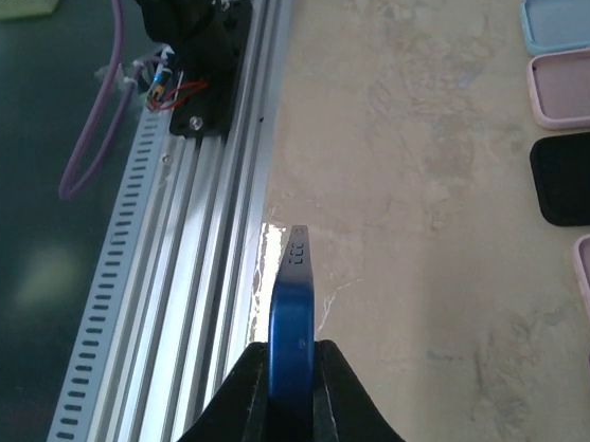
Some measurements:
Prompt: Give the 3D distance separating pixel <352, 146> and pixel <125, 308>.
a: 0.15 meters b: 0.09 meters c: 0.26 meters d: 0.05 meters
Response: c

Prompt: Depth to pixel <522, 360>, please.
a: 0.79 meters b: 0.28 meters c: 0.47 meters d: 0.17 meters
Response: b

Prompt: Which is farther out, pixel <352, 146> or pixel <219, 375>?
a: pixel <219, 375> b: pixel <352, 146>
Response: b

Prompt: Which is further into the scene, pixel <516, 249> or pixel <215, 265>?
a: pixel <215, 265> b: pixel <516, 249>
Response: a

